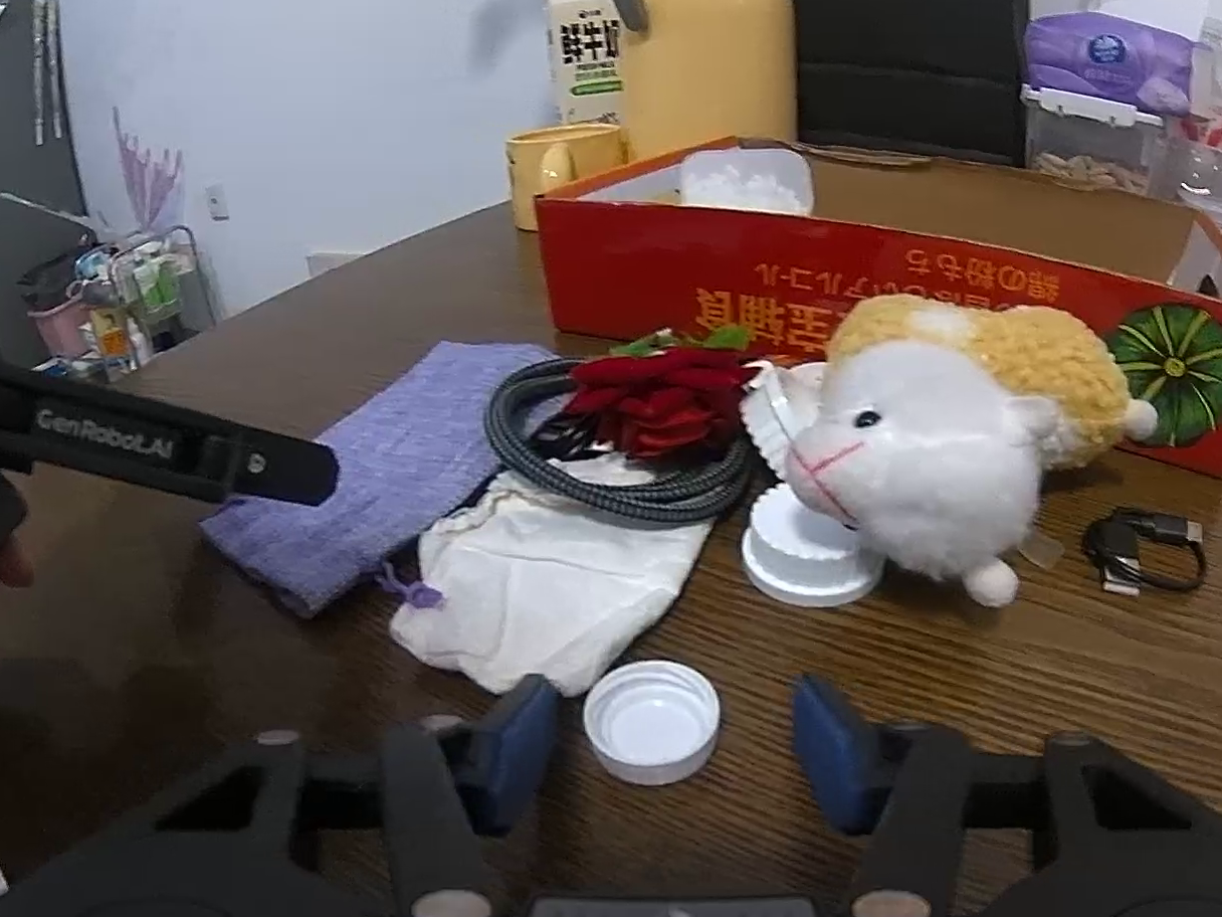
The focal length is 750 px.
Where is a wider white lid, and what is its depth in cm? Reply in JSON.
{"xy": [805, 559], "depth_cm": 19.3}
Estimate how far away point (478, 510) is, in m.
0.225
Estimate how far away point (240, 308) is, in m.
1.505
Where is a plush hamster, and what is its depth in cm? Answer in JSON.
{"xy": [936, 443], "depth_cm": 15.8}
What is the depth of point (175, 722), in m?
0.171
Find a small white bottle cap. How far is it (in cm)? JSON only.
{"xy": [651, 735], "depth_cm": 15.7}
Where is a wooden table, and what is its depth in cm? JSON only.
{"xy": [1177, 695], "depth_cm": 16.0}
